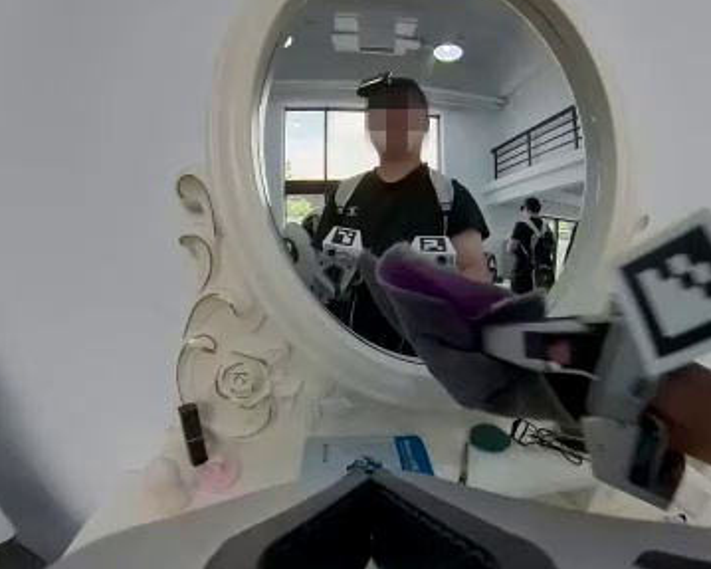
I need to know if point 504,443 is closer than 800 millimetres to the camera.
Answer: Yes.
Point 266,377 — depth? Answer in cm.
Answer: Its depth is about 32.0 centimetres.
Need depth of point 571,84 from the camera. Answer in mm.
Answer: Its depth is about 356 millimetres.
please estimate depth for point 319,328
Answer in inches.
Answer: It's 12.5 inches away.
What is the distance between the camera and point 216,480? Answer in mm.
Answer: Roughly 266 millimetres from the viewpoint.
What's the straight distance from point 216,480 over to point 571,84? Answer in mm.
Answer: Somewhere around 708 millimetres.
